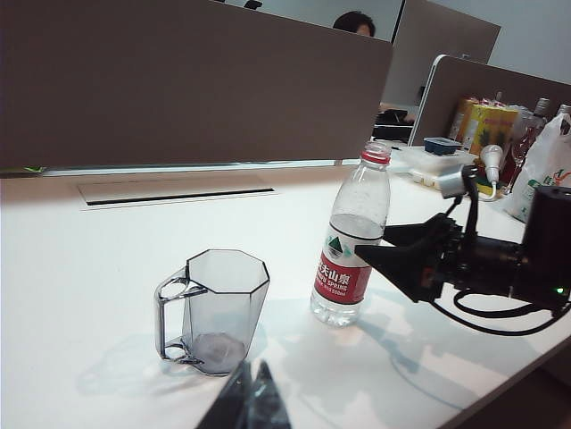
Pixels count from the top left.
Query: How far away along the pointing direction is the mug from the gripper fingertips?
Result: 26.5 centimetres
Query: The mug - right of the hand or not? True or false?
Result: false
